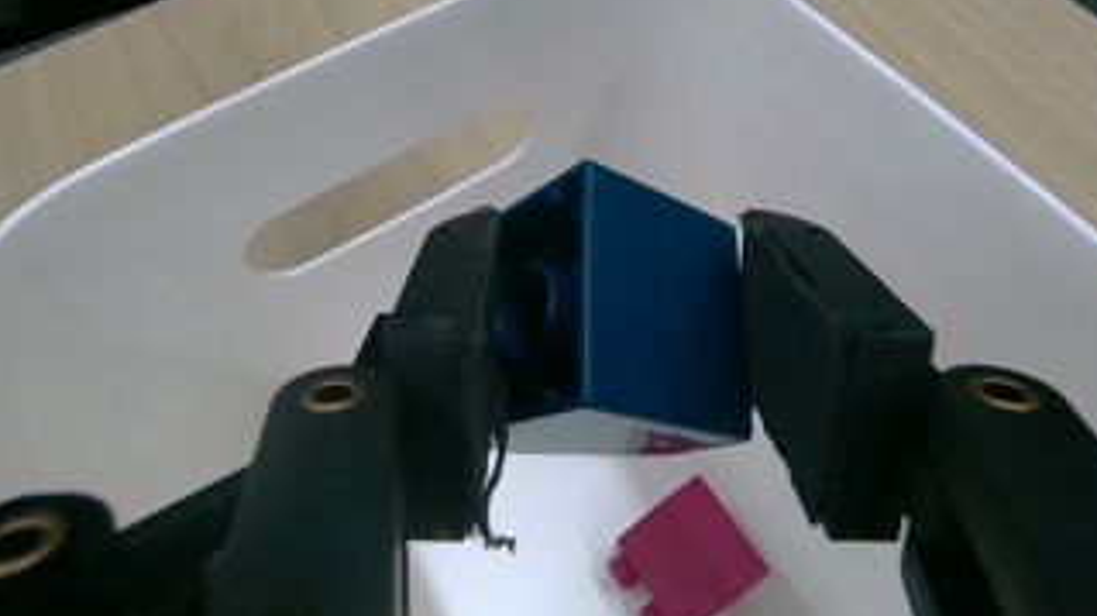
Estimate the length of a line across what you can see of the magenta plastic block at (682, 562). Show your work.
Actual size: about 3.3 cm
Edge pixels: (644, 590), (736, 524)
Size in the image = sqrt((736 - 644)^2 + (590 - 524)^2) = 113 px
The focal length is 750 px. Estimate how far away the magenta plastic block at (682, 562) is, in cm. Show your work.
Distance = focal length * actual size / size in the image = 750 * 3.3 / 113 = 21.9 cm
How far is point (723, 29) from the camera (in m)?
0.181
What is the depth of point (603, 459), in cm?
25.1
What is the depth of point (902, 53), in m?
0.348
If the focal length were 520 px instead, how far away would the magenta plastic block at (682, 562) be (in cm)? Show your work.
Distance = focal length * actual size / size in the image = 520 * 3.3 / 113 = 15.2 cm
